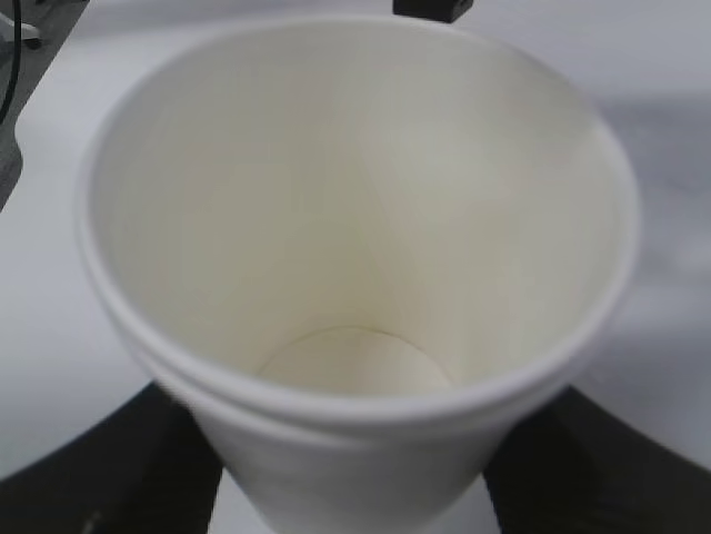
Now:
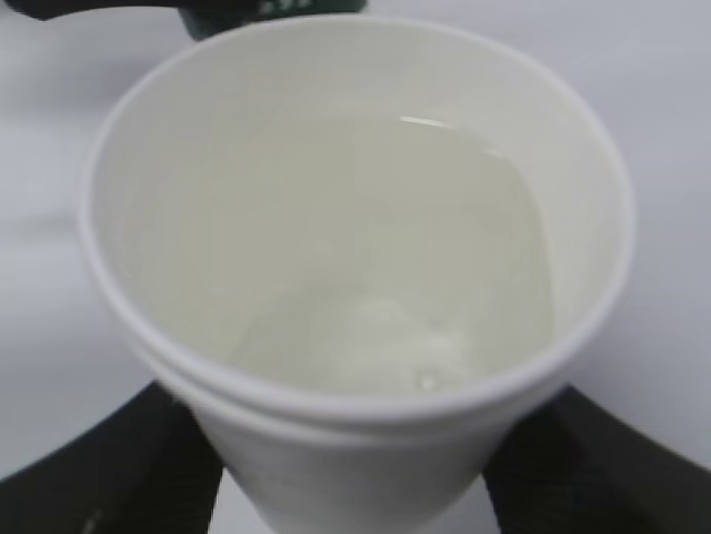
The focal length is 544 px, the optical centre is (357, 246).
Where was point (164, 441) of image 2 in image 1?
on the gripper
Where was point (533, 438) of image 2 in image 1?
on the gripper
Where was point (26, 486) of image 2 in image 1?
on the gripper
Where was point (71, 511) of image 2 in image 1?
on the gripper
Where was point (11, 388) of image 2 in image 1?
hidden
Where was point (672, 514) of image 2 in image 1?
on the gripper
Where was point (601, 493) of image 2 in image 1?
on the gripper
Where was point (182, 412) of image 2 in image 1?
on the gripper
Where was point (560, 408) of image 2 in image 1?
on the gripper
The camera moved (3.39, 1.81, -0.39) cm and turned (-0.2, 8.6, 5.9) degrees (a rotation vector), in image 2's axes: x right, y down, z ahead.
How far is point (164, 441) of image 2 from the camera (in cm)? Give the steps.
Same point in image 1: it moves with the camera, so can't triangulate
Estimated depth ≈ 7.7 cm
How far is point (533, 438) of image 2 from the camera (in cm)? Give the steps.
Same point in image 1: it moves with the camera, so can't triangulate
Estimated depth ≈ 8.4 cm
